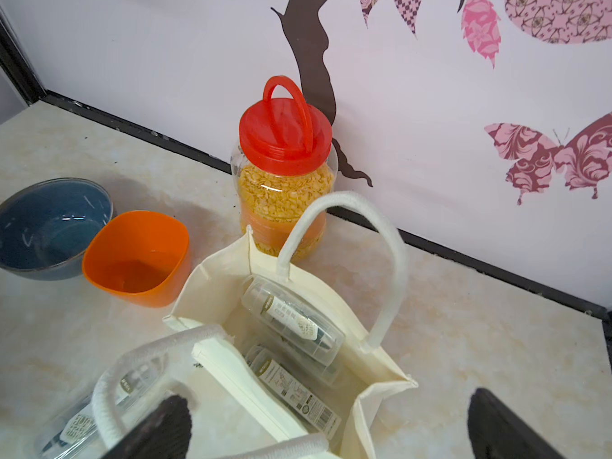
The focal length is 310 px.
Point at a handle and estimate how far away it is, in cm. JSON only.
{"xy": [347, 199], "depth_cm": 22.4}
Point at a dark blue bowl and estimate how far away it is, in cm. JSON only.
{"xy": [42, 228], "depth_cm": 43.2}
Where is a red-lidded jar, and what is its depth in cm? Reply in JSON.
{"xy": [283, 160], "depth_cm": 33.3}
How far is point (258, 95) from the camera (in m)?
0.487
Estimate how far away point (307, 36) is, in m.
0.406
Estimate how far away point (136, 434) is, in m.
0.077
